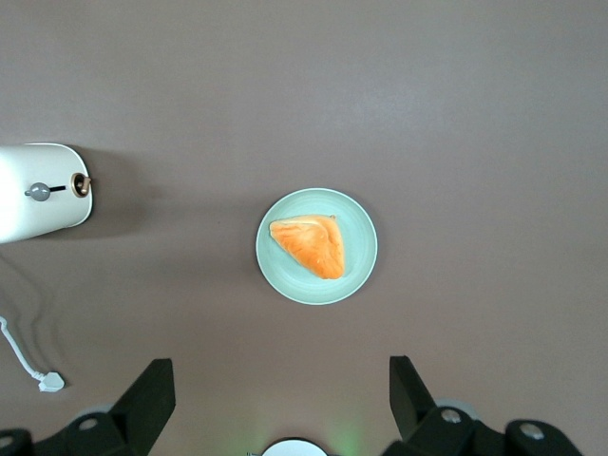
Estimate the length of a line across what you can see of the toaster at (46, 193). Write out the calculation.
True span ≈ 13.8 cm
Edges: (46, 143), (46, 233)
Span in the image = 233 − 143 = 90 px
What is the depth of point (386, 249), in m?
0.62
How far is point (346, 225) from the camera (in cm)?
60.7
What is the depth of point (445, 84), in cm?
56.6
